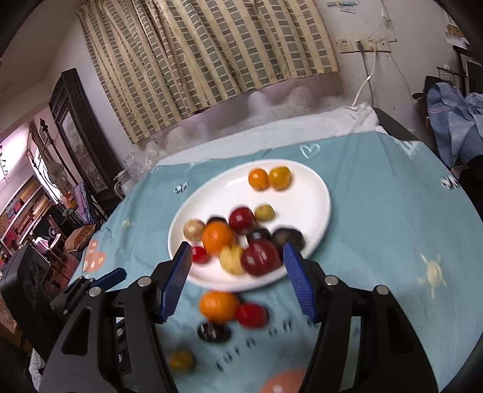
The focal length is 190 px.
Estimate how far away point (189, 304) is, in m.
0.21
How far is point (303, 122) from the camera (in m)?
0.49
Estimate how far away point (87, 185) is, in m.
1.52
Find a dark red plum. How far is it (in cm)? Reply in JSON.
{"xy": [260, 257], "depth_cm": 17.6}
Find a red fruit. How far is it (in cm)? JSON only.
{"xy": [251, 314], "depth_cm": 15.7}
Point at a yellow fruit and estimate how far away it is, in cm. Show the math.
Location: (230, 258)
Edges: (230, 246), (233, 275)
Span in pixels = √((233 − 230)² + (275 − 246)²) = 29 px
Actual span ≈ 3.4 cm
Depth = focal length × actual span ÷ span in pixels = 190 × 3.4 ÷ 29 = 22.3 cm
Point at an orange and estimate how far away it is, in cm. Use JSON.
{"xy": [218, 305], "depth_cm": 16.6}
